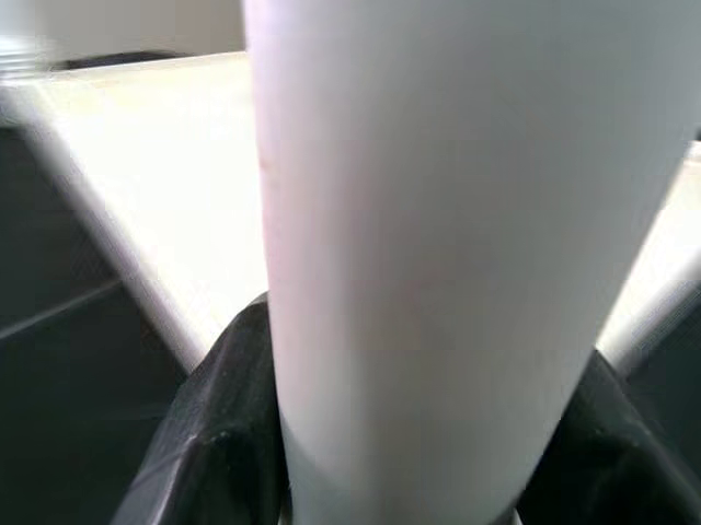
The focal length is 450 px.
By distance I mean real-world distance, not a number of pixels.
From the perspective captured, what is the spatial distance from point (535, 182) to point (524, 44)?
0.014m

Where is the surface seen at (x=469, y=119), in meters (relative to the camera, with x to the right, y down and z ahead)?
(0.012, -0.014, 0.044)

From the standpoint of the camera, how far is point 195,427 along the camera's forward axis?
0.055 meters

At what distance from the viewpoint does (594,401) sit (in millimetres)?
58

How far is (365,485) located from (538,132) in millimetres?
47

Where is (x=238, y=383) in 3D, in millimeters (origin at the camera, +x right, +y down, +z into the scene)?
(-15, 17, 59)

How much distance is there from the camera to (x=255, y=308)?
0.231ft

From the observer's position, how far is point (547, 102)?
0.043 meters

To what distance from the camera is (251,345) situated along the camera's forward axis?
64mm

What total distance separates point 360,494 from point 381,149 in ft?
0.144

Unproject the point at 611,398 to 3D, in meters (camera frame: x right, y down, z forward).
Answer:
(0.035, 0.019, 0.059)

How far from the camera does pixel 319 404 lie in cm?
5.6

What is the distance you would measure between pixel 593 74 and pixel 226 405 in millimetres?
56

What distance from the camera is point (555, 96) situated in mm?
43

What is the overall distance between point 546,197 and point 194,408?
0.050 m

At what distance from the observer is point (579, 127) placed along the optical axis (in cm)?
4.5

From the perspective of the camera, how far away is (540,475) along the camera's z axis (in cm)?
6.0
